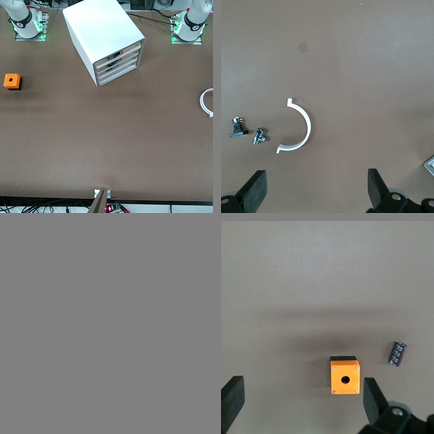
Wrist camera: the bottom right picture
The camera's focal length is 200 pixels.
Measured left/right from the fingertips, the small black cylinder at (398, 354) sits 22.3 cm right.
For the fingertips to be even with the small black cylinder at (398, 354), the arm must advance 36.2 cm.
